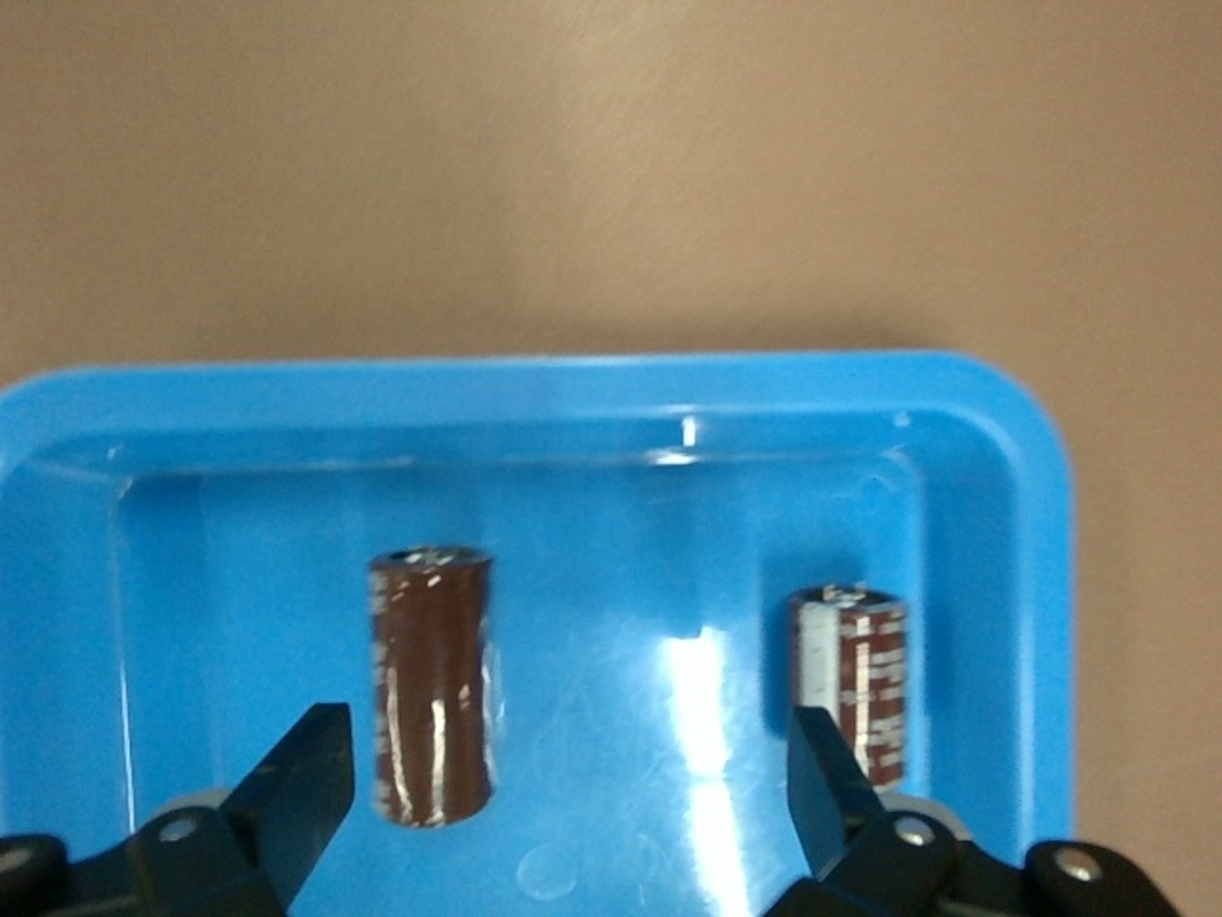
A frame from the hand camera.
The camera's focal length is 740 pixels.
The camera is 20 centimeters above the tabletop.
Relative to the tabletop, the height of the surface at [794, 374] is 3 centimeters.
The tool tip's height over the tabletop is 4 centimeters.
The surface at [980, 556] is 2 centimeters above the tabletop.
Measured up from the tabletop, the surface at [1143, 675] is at 0 centimeters.
